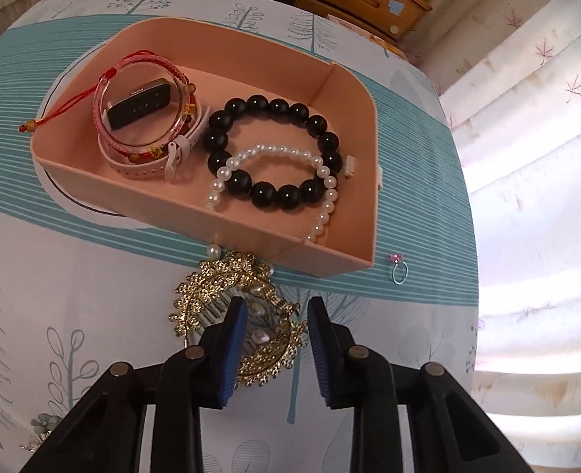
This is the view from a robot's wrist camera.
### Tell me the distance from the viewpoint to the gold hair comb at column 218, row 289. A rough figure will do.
12 centimetres.

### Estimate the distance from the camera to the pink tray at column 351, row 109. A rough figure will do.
15 centimetres.

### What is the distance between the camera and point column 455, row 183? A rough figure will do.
24 centimetres.

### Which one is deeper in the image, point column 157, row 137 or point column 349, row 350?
Point column 157, row 137.

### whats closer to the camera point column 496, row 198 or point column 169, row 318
Point column 169, row 318.

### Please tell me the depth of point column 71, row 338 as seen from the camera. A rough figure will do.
9 centimetres.

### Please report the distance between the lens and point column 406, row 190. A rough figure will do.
20 centimetres.

